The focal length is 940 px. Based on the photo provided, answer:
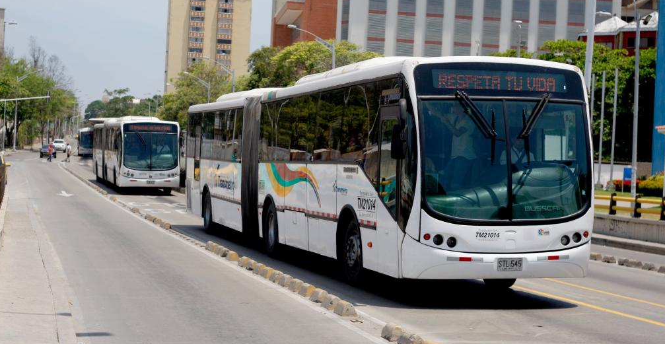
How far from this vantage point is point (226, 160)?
861 inches

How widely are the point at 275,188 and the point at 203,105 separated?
7.64 metres

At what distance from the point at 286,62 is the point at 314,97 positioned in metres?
56.8

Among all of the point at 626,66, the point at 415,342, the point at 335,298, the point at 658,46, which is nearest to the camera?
the point at 415,342

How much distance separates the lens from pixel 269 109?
18.9 meters

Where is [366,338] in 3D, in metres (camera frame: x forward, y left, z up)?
(9.67, -0.35, -1.71)

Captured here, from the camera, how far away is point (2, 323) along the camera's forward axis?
9.65 meters

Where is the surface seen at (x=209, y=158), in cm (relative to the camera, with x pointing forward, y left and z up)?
(2369, 308, 33)

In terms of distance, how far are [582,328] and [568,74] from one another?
3632mm

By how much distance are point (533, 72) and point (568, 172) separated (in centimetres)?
140

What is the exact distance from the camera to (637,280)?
52.9 feet

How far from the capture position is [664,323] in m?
11.2

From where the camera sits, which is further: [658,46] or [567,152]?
[658,46]

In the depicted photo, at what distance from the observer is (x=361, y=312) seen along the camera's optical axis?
1149 centimetres

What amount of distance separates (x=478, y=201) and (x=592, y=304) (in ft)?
7.66

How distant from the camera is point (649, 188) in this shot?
5101 cm

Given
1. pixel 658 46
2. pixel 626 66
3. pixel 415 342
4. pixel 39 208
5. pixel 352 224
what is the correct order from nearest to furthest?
pixel 415 342
pixel 352 224
pixel 39 208
pixel 658 46
pixel 626 66

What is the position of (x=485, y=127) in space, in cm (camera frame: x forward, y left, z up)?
(1191, -192, 56)

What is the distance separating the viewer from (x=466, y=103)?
39.2 feet

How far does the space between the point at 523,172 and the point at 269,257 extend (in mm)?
7763

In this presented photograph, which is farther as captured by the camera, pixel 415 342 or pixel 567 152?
pixel 567 152

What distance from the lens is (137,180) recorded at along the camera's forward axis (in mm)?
41153

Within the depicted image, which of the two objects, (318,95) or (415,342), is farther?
(318,95)
